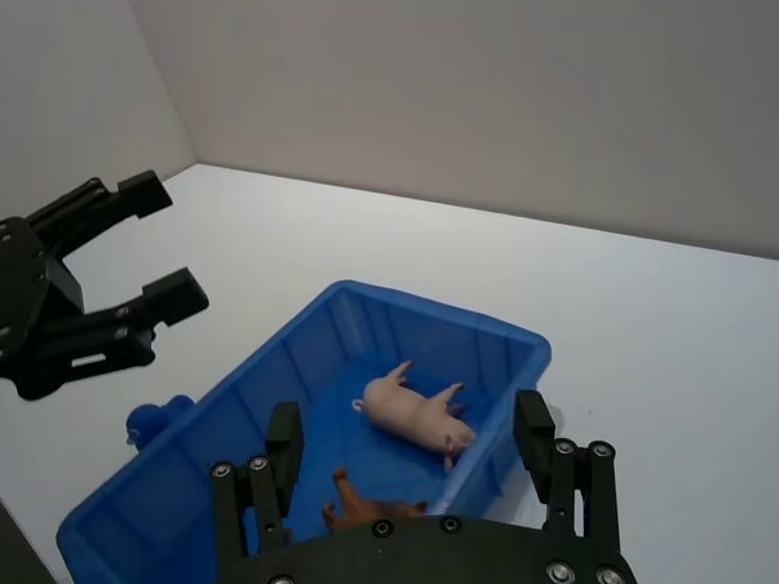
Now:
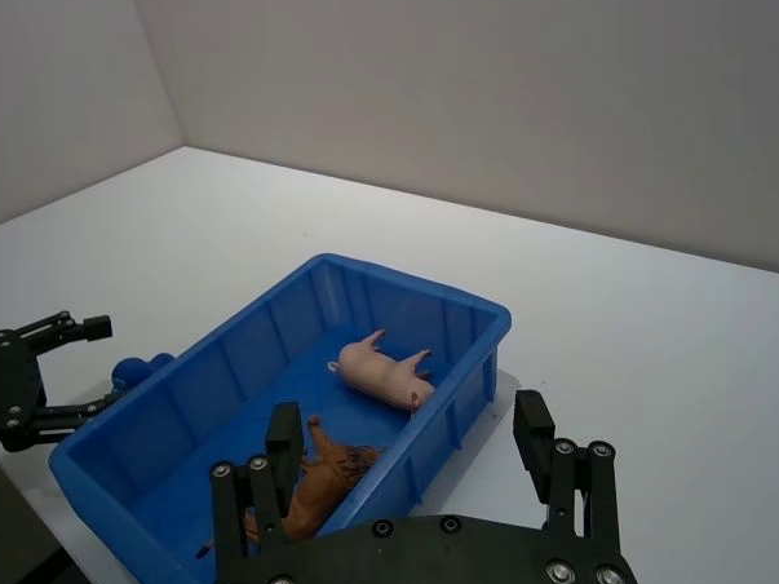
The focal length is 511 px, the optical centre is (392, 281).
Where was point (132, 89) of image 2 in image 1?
[141, 111]
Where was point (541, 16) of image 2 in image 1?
[563, 6]
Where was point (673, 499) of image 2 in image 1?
[754, 554]
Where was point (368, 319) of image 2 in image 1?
[394, 352]
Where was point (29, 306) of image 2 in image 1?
hidden
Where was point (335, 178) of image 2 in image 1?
[351, 190]
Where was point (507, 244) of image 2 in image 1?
[537, 255]
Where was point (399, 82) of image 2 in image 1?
[412, 87]
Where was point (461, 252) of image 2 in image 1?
[489, 266]
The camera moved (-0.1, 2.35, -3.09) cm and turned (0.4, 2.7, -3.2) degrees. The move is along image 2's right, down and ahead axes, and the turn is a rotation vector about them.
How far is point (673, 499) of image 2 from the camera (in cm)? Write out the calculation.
Same point in image 1: (754, 554)
Lens distortion: small
Without the rotation = (754, 554) rotated by (-0.4, -2.7, 3.2) degrees = (705, 569)
Disparity in y = 569 - 499 = 70 px
Pixels from centre = 569 - 281 = 288 px
Depth = (focal length * move down - pixels from centre * move ahead) / disparity = (511 * 2.35 - 288 * (-3.09)) / 70 = (1200.85 - (-889.92)) / 70 = 2090.77 / 70 = 29.9 cm
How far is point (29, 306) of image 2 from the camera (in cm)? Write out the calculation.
Same point in image 1: hidden, so can't triangulate
Depth ≈ 56.2 cm
